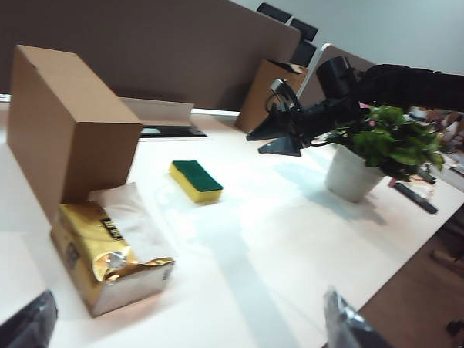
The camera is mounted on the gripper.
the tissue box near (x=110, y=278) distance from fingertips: 32.0 cm
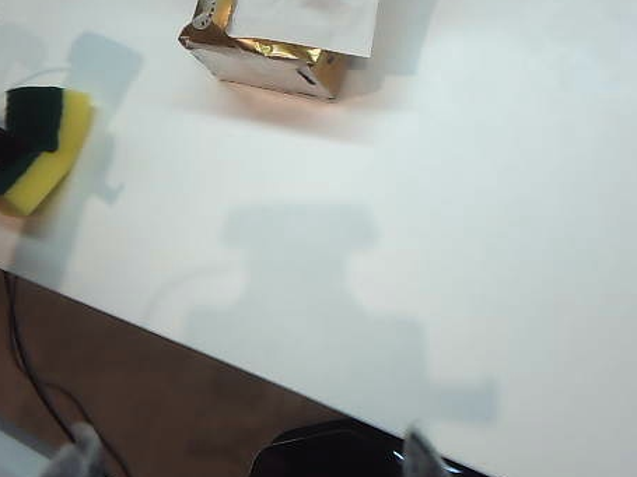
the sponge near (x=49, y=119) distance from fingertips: 44.7 cm
